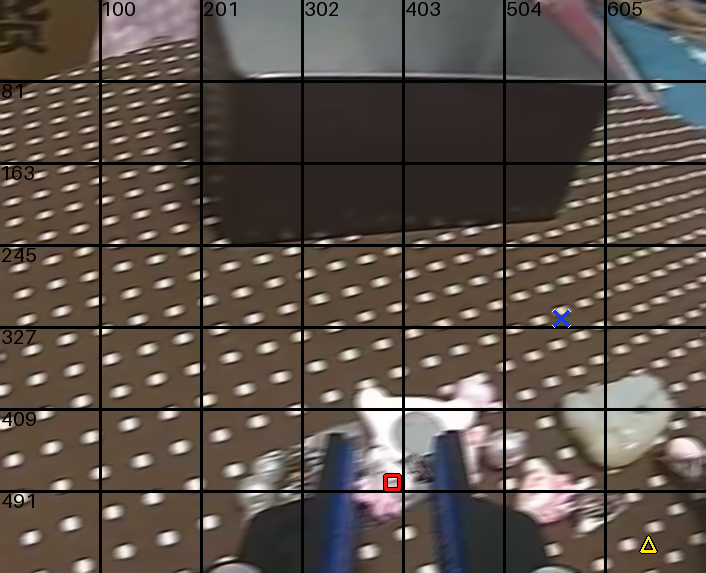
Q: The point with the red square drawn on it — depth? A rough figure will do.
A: The point with the red square drawn on it sits about 0.13 m away.
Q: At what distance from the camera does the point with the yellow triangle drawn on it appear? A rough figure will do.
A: Roughly 0.18 m from the viewpoint.
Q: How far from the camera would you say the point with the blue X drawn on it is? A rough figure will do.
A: 0.24 m from the camera.
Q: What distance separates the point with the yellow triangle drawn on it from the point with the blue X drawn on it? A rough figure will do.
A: 0.09 m
